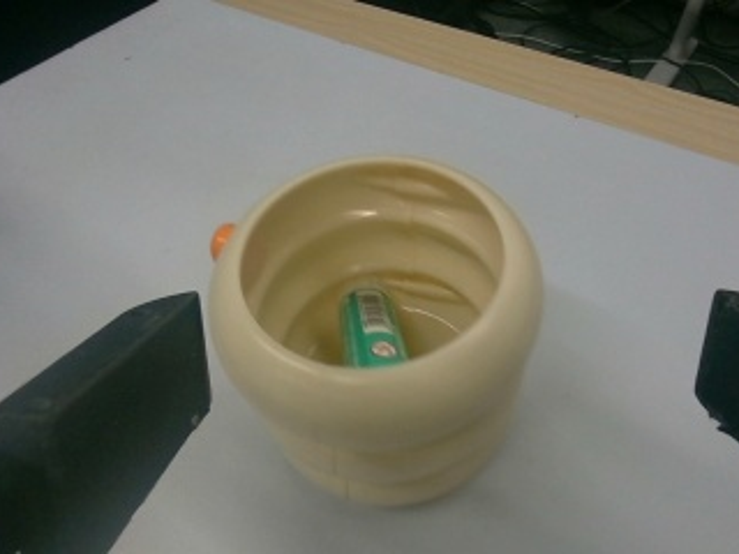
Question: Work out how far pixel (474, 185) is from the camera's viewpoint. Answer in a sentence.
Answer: Pixel (474, 185) sits about 6.3 inches away.

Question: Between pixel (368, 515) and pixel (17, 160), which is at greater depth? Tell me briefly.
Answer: Probably pixel (17, 160).

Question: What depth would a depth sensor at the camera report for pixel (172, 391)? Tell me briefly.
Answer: 3.1 inches.

